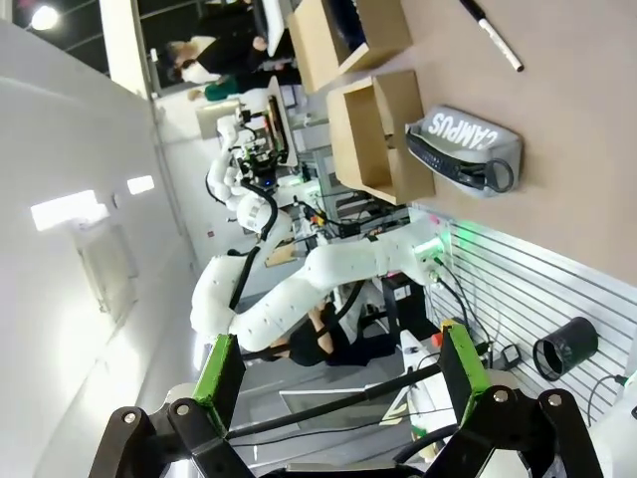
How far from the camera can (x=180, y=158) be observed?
5.20 m

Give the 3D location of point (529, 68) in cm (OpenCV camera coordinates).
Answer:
(24.5, -20.9, 33.7)

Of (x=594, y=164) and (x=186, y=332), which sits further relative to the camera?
(x=186, y=332)

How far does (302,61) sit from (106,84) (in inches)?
145.47

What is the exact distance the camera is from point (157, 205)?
4.45 metres

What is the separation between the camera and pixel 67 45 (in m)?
3.74

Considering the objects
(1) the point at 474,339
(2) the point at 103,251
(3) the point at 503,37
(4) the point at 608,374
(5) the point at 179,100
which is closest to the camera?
(3) the point at 503,37

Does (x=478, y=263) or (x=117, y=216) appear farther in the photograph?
(x=117, y=216)

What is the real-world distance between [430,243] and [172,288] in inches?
157.10

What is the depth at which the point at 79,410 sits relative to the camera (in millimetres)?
1771

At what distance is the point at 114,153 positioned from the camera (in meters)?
3.40

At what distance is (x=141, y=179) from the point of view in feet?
13.29

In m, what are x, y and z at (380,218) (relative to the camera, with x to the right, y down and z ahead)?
(0.439, -0.202, 2.551)

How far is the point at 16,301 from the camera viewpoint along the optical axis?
1.50 metres

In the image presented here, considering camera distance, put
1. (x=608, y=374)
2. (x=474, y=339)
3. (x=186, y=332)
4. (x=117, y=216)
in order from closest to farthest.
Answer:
(x=608, y=374) < (x=474, y=339) < (x=117, y=216) < (x=186, y=332)

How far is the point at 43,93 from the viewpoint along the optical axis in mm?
2049

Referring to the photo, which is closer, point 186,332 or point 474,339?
point 474,339

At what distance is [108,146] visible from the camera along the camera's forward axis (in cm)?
324.7

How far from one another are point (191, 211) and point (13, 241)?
3932 millimetres

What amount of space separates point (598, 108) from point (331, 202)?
2.18 meters

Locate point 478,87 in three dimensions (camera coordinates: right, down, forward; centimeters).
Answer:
(22.5, -22.5, 44.4)

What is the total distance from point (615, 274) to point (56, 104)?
3374 millimetres

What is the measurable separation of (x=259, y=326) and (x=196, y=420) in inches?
32.99
